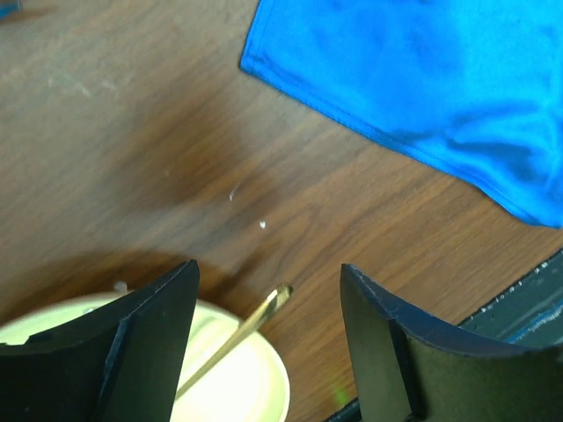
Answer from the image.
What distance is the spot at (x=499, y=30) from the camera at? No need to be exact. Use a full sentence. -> The spot at (x=499, y=30) has a depth from the camera of 189 mm.
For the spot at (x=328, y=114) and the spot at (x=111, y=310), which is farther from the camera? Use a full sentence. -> Comparing how far the spot at (x=328, y=114) and the spot at (x=111, y=310) are from the camera, the farther is the spot at (x=328, y=114).
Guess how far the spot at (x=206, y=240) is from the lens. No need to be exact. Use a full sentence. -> From the lens, the spot at (x=206, y=240) is about 196 mm away.
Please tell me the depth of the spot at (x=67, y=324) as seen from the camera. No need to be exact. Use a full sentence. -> The spot at (x=67, y=324) appears at a camera distance of 81 mm.
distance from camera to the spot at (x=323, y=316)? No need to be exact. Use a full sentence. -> In this image, the depth of the spot at (x=323, y=316) is roughly 247 mm.
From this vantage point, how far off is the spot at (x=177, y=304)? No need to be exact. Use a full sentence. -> By my estimate, the spot at (x=177, y=304) is 119 mm from the camera.
